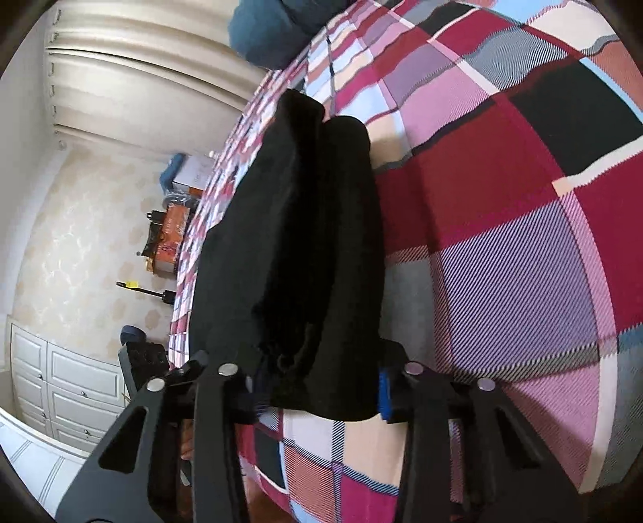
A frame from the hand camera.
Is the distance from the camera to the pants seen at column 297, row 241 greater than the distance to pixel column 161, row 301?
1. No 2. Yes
1.
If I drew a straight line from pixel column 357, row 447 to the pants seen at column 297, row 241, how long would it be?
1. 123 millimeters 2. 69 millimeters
1.
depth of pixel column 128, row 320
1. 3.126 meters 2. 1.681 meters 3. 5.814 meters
2.
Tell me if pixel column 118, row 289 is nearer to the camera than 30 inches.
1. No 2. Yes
1.
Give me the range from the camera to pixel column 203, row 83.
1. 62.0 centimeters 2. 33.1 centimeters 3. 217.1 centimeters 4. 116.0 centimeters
4.
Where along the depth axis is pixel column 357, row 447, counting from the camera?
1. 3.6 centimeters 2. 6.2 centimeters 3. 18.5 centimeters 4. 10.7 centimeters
4.
